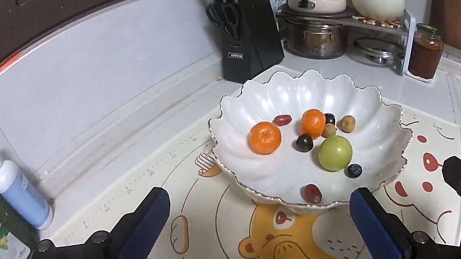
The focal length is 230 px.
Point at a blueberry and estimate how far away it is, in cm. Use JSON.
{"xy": [354, 170], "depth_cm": 28.7}
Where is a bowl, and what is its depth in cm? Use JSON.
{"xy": [275, 177], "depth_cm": 30.9}
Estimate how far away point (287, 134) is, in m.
0.38
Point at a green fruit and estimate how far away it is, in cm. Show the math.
Pixel: (336, 152)
Opposite edges: (335, 135), (335, 171)
Size in the image = 171 − 135 = 36 px
Real size ≈ 4.8 cm
Depth = focal length × real size ÷ size in the image = 230 × 4.8 ÷ 36 = 30.7 cm
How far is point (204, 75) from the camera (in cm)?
54.5
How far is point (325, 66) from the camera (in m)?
0.60
